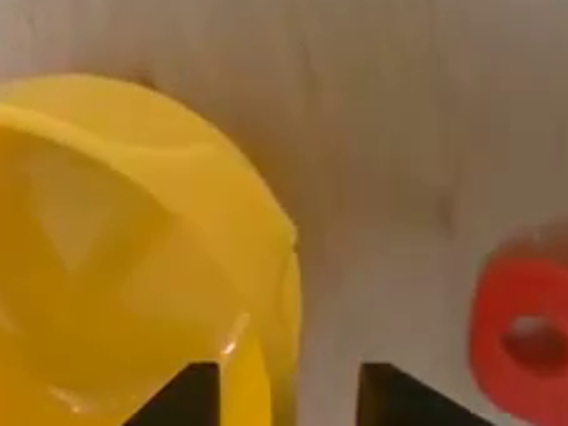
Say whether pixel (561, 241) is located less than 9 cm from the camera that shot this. No.
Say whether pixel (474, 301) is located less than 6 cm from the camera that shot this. No.
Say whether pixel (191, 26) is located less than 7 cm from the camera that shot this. No.
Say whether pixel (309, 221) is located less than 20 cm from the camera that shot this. Yes.
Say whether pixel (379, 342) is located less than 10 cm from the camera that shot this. No.
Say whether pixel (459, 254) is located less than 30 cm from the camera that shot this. Yes.
